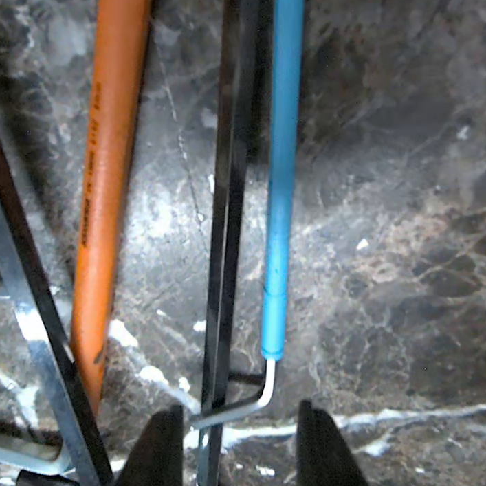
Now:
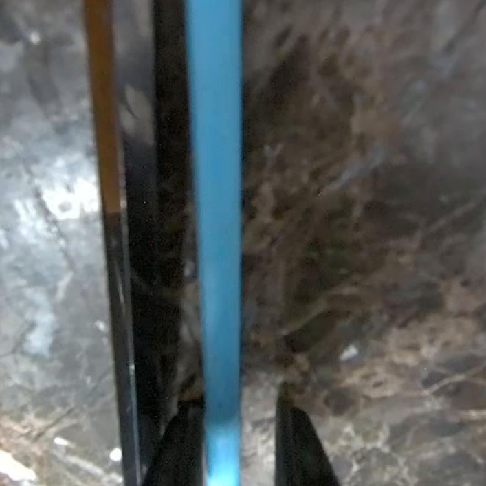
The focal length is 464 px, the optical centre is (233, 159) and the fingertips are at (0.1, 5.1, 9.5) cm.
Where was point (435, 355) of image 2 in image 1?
[420, 248]
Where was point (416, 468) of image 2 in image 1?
[411, 348]
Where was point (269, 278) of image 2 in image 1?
[311, 185]
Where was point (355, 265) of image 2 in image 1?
[366, 177]
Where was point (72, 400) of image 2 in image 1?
[173, 277]
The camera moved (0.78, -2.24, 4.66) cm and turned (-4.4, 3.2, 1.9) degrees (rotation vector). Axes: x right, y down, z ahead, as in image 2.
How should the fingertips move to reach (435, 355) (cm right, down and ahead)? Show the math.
In image 1: (420, 248)
Lens distortion: small
With the camera's turn undone = (420, 248) rotated by (4.4, -3.2, -1.9) degrees = (391, 204)
Disparity in y = 204 − 355 = -151 px
Pixels from centre = 204 − 159 = 45 px
Depth = (focal length × move down − pixels from centre × move ahead) / disparity = (464 × (-2.24) − 45 × 4.66) / (-151) = (-1039.36 − 209.7) / (-151) = -1249.06 / (-151) = 8.3 cm
Right of the camera ≈ 3.6 cm
Down from the camera ≈ 3.3 cm
Offset = (right, down, depth) − fingertips = (3.6, 3.3, 8.3) − (0.1, 5.1, 9.5) = (3.5, -1.8, -1.2) cm
Would closing now pinch that exact spot? no
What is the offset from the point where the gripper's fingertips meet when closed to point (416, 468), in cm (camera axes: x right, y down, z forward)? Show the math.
In image 1: (411, 348)
Lens distortion: small
With the camera's turn undone = (411, 348) rotated by (4.4, -3.2, -1.9) degrees = (383, 299)
Disparity in y = 299 − 468 = -169 px
Pixels from centre = 299 − 159 = 140 px
Depth = (focal length × move down − pixels from centre × move ahead) / disparity = (464 × (-2.24) − 140 × 4.66) / (-169) = (-1039.36 − 652.4) / (-169) = -1691.76 / (-169) = 10.0 cm
Right of the camera ≈ 4.0 cm
Down from the camera ≈ 6.2 cm
Offset = (right, down, depth) − fingertips = (4.0, 6.2, 10.0) − (0.1, 5.1, 9.5) = (3.9, 1.1, 0.5) cm
Would closing now pinch that exact spot? maybe
